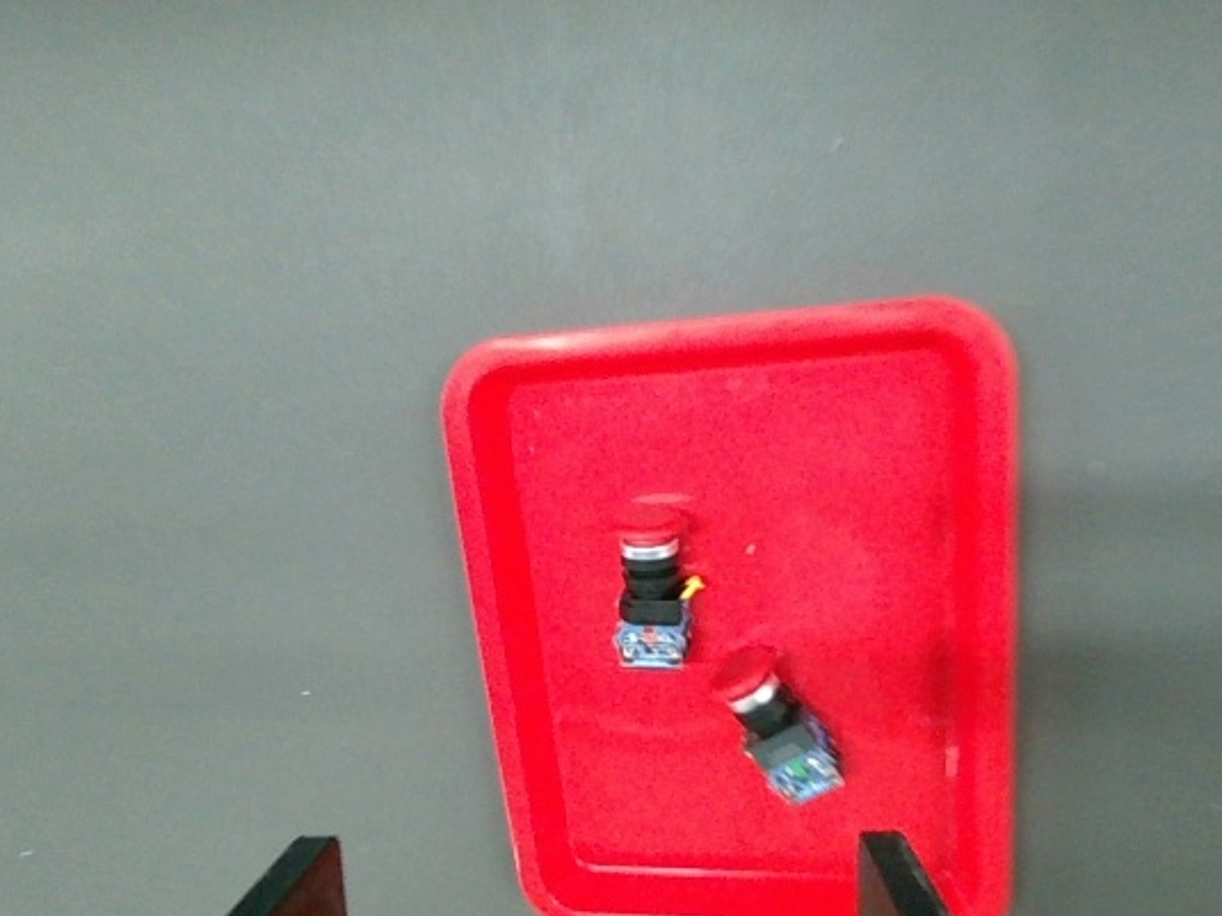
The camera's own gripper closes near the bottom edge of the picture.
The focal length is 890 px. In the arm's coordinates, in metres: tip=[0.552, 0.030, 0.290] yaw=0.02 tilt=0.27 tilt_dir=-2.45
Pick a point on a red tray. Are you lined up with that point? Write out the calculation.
Red tray: pixel (832, 446)
Spot straight below the gripper: (763, 533)
Error right in the image ≈ 0.033 m
Error up in the image ≈ 0.044 m
Image right, in the arm's axes = (cos(yaw), sin(yaw)) = (cos(0.02), sin(0.02)) = (1.000, 0.020)
Image up, in the arm's axes = (-sin(yaw), cos(yaw)) = (-0.020, 1.000)
Move = error right × image right + error up × image up = 0.033 × (1.000, 0.020) + 0.044 × (-0.020, 1.000) = (0.032, 0.045) m
Goal = tip + move = (0.552, 0.030) + (0.032, 0.045) = (0.584, 0.075) m
Distance to move = √(0.032² + 0.045²) = 0.055 m
Lined up (within 0.02 m)? 0.055 ≥ 0.02, so no
